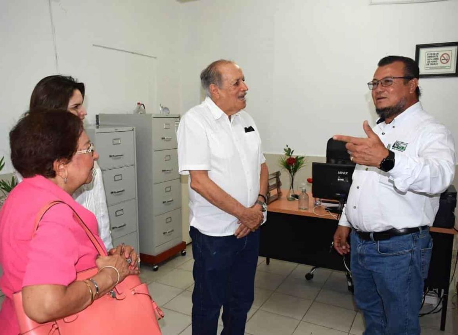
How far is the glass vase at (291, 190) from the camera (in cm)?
329.1
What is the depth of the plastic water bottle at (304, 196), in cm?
289.1
